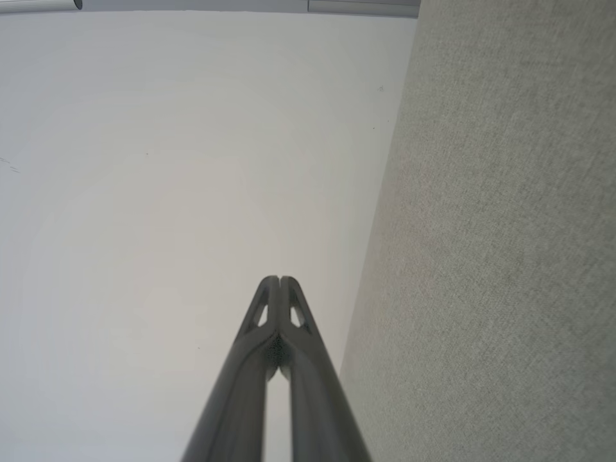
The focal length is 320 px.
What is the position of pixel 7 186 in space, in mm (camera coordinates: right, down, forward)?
(-503, -75, 473)

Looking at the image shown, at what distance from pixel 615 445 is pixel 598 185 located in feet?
0.32

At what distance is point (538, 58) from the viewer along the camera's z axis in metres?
0.16

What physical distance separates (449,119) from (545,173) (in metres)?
0.10

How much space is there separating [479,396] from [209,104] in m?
0.49

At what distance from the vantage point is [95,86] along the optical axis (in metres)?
0.45

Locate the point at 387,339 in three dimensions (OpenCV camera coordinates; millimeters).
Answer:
(80, 110, 331)

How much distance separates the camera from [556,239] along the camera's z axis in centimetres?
14.7

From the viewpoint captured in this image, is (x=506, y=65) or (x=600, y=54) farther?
(x=506, y=65)

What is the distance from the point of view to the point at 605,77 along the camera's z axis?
0.410 ft

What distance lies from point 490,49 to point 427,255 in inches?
5.52

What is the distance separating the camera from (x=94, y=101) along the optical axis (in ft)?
1.49

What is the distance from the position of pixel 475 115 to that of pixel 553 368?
14.3cm

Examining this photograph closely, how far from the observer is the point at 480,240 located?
19.4 cm

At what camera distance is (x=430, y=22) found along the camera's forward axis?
27.1cm

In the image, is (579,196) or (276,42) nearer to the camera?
(579,196)

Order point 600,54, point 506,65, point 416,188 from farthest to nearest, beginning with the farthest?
point 416,188 > point 506,65 > point 600,54

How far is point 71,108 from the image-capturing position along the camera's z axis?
0.45m

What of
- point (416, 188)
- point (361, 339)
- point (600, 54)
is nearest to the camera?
point (600, 54)

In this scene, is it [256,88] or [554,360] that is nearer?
[554,360]

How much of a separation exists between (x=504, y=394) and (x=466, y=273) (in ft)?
0.22

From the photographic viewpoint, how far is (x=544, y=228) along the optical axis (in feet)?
0.50

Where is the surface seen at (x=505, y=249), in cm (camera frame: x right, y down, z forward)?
(10.3, 1.0, 17.5)
